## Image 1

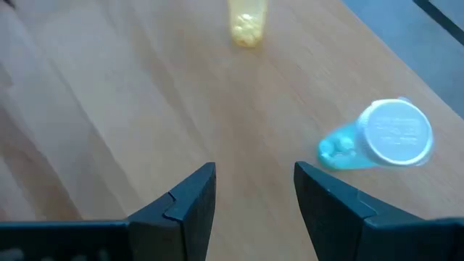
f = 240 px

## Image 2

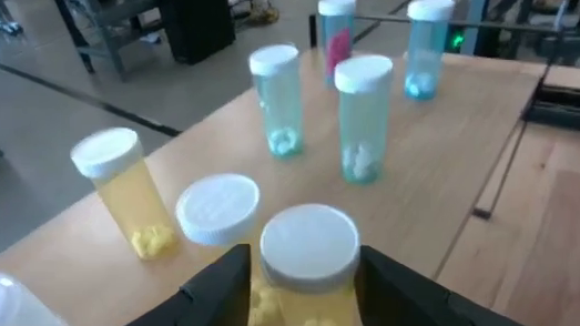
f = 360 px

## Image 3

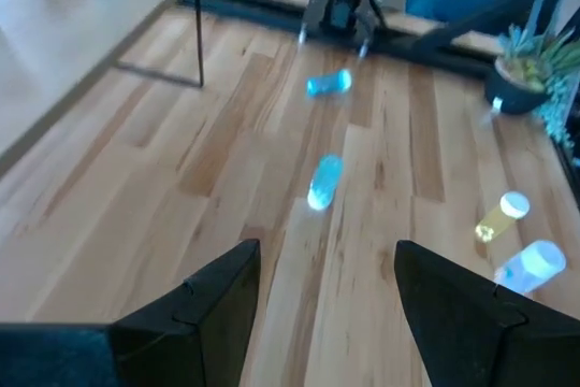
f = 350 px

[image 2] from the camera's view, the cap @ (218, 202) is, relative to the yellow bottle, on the left.
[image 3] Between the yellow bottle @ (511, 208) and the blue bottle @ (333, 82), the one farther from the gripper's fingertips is the blue bottle.
